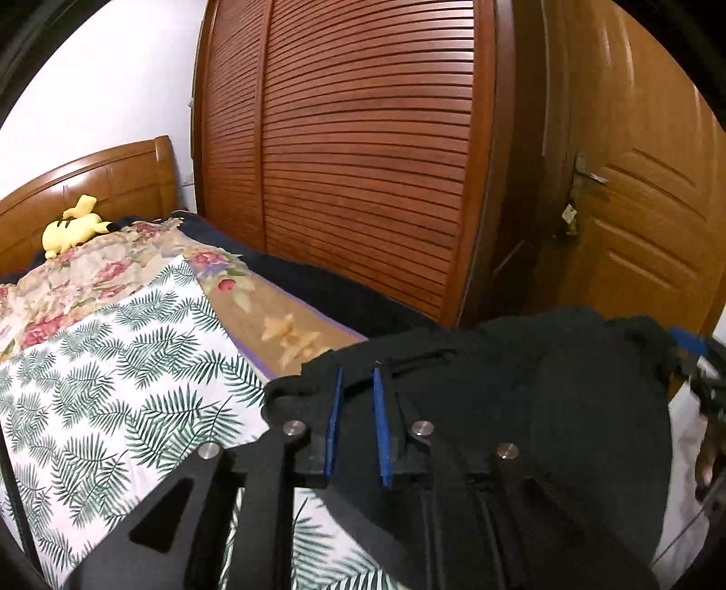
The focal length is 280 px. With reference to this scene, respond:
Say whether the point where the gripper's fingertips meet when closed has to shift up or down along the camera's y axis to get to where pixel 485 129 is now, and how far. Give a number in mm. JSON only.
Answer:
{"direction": "up", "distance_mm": 305}

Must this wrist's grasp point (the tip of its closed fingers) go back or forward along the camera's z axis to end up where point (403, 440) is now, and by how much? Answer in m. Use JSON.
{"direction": "back", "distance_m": 0.056}

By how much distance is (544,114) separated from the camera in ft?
1.87

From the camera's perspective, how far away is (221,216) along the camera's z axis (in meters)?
1.14

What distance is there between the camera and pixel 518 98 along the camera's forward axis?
31.0 cm

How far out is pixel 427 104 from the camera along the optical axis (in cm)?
39.0

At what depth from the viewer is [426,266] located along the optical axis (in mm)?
533

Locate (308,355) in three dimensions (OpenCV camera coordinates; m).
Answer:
(-0.085, 0.085, 0.439)

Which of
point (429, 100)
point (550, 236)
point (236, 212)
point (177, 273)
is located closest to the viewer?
point (429, 100)

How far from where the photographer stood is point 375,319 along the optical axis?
1.601 feet

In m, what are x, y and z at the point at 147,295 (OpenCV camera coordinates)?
(-0.579, -0.020, 0.596)

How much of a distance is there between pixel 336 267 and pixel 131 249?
0.96 m

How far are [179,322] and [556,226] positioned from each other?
108.1 centimetres

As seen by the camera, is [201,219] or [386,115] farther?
[201,219]

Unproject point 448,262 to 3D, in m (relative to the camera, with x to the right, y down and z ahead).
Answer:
(0.163, -0.075, 0.498)

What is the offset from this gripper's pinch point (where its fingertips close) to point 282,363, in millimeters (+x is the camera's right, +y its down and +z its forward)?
(-127, 63, 302)

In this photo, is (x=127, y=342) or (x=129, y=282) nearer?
(x=127, y=342)

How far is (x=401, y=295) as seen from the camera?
0.60m

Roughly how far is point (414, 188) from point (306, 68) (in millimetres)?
443

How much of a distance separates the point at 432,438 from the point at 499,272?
0.58 m

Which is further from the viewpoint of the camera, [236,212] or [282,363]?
[236,212]

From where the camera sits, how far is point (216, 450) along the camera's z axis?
65 millimetres

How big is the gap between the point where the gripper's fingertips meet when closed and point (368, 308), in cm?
37.8

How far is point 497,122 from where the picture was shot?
1.069ft

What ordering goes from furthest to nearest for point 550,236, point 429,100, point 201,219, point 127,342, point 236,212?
point 201,219, point 236,212, point 550,236, point 127,342, point 429,100

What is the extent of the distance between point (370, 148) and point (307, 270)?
30.4cm

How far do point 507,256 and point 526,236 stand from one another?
26.7cm
